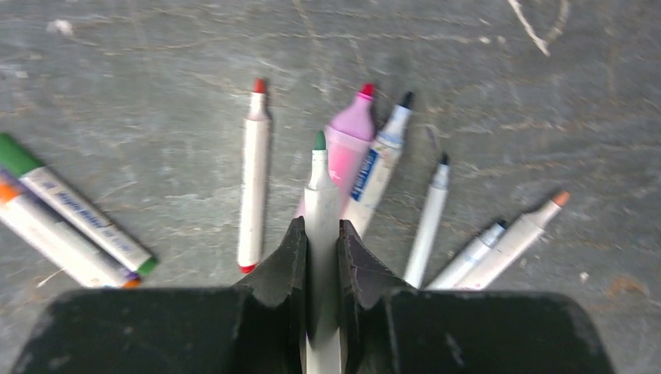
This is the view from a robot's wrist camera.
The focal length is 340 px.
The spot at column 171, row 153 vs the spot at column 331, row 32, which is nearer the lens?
Between the spot at column 171, row 153 and the spot at column 331, row 32, the one more in the foreground is the spot at column 331, row 32.
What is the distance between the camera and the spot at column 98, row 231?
The spot at column 98, row 231 sits 211 millimeters from the camera.
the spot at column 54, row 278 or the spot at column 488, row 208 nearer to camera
Of the two, the spot at column 54, row 278 and the spot at column 488, row 208, the one nearest the camera is the spot at column 488, row 208.
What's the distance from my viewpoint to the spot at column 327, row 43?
The spot at column 327, row 43 sits 162 millimeters from the camera.
